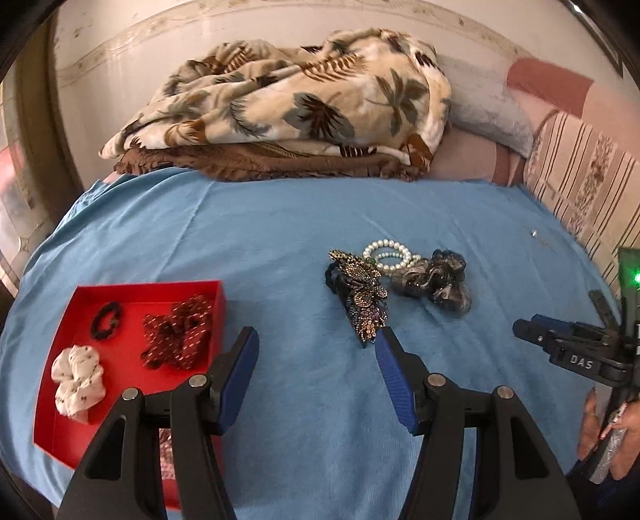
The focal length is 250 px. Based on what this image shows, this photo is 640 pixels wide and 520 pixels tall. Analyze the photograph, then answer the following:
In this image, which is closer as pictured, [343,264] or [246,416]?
[246,416]

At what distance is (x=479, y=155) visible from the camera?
53.6 cm

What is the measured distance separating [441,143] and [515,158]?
327mm

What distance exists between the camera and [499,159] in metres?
0.543

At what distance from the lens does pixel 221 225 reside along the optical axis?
37.9cm

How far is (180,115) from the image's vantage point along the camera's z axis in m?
0.454

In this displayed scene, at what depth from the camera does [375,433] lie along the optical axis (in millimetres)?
177

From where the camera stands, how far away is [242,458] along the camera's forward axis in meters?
0.155

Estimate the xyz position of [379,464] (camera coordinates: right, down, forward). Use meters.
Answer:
(0.052, 0.167, 0.155)

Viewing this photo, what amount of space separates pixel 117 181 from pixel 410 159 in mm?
740

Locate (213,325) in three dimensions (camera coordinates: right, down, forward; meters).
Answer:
(-0.099, 0.055, 0.213)

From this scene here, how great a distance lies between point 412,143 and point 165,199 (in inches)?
22.70

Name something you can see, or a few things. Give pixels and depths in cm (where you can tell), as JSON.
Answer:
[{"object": "black hair tie", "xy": [106, 323]}, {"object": "red beaded scrunchie", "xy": [178, 336], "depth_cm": 20.7}, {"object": "folded leaf-print blanket", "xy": [288, 104], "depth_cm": 40.2}, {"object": "white scrunchie", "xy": [78, 376]}, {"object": "red tray", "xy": [120, 289], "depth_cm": 23.5}, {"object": "jewelled butterfly hair comb", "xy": [362, 296], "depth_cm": 23.6}]

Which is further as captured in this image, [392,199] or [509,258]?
[392,199]

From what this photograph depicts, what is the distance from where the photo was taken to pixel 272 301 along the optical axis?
28.0 centimetres

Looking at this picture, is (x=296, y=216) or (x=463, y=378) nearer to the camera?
(x=463, y=378)

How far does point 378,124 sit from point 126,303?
54.8cm

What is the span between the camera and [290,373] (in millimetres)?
220
